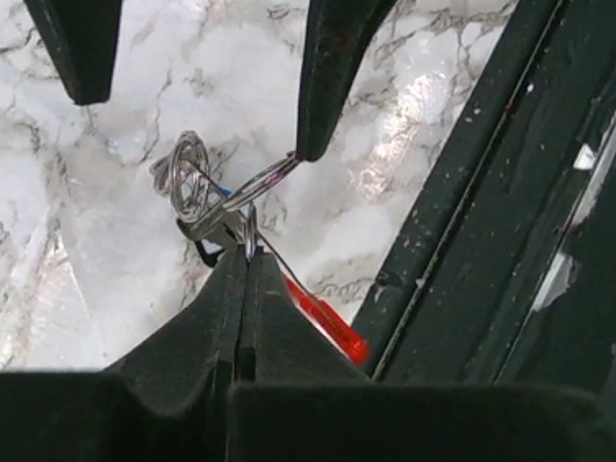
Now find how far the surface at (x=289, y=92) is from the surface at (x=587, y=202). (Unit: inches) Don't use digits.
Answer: eight inches
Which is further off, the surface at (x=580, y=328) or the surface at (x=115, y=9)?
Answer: the surface at (x=580, y=328)
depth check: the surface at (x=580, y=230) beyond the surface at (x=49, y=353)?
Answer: yes
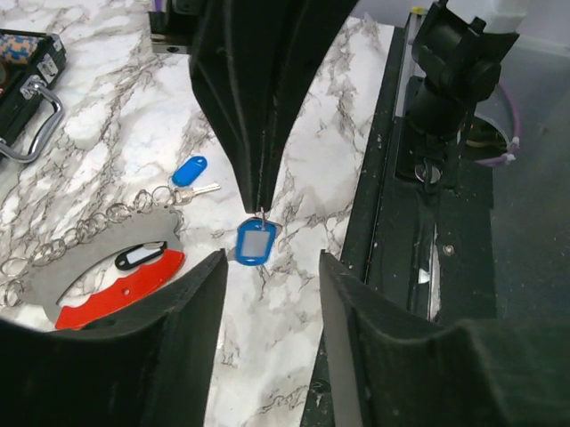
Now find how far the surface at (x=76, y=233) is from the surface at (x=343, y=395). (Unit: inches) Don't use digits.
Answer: thirteen inches
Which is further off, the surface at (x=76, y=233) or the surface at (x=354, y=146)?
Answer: the surface at (x=354, y=146)
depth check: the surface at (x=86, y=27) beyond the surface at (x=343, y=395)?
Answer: yes
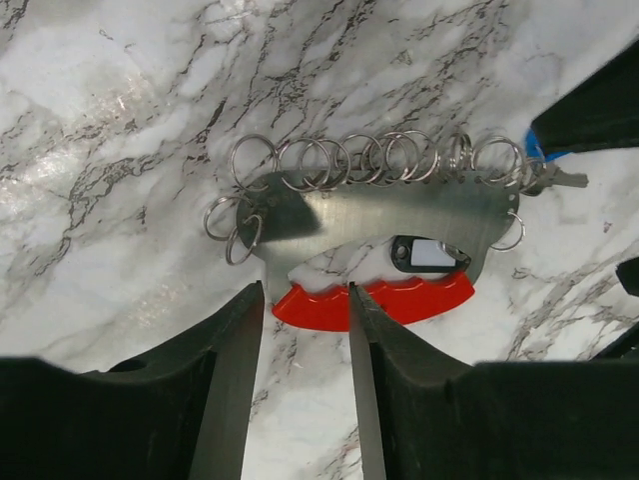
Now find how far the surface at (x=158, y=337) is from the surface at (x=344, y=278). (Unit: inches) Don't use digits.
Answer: four inches
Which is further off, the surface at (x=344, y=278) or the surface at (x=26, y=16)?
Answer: the surface at (x=344, y=278)
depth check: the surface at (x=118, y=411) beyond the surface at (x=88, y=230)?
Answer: no
